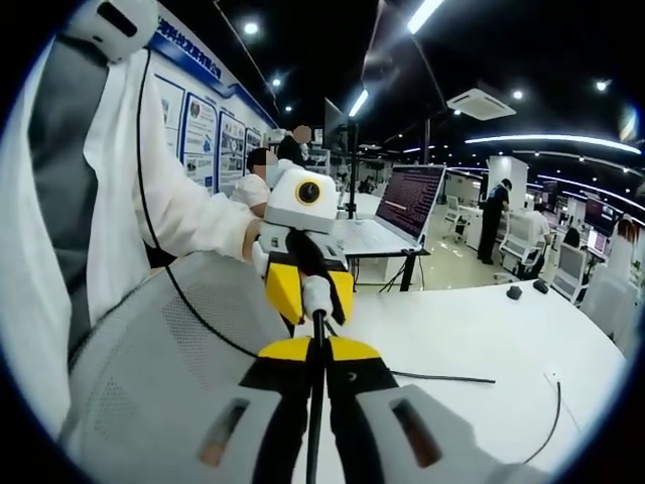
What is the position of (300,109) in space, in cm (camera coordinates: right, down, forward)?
(-51.0, -321.7, 434.8)

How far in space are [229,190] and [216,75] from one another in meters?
1.639

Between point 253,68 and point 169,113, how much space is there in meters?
1.936

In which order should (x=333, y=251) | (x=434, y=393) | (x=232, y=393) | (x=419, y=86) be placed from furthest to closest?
1. (x=419, y=86)
2. (x=434, y=393)
3. (x=333, y=251)
4. (x=232, y=393)

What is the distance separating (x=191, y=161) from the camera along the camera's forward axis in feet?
5.716

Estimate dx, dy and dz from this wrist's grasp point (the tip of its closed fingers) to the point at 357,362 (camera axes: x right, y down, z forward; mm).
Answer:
(11, -11, -45)

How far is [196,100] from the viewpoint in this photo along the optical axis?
1.515m

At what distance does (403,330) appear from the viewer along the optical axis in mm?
451

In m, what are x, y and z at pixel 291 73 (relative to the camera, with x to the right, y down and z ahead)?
(-0.516, -2.904, 2.733)

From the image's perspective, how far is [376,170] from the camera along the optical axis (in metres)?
4.616

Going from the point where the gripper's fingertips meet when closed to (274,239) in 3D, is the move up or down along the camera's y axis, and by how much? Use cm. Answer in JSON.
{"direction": "up", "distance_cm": 6.6}

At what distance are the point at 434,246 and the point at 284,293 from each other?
3.959m

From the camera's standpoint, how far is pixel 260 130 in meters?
3.746

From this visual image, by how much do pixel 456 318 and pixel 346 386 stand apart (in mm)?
570

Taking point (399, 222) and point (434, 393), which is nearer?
point (434, 393)

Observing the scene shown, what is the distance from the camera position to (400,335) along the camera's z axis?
43.4 centimetres

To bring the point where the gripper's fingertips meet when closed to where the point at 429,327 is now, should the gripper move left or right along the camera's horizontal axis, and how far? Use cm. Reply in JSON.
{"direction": "right", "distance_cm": 26.4}

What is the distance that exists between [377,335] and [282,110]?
5.308 meters

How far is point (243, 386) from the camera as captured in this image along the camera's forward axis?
6.0 cm

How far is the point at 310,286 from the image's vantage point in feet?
0.492

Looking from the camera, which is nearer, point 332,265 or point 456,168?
point 332,265

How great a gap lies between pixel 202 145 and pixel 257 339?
2.306 meters

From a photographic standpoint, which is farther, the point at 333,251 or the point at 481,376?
the point at 481,376

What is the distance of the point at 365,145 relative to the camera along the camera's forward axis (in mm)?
4524

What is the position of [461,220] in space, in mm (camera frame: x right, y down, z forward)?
(2955, -505, 3824)

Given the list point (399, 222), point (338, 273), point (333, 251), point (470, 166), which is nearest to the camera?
point (338, 273)

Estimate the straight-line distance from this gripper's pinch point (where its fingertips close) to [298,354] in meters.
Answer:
0.042
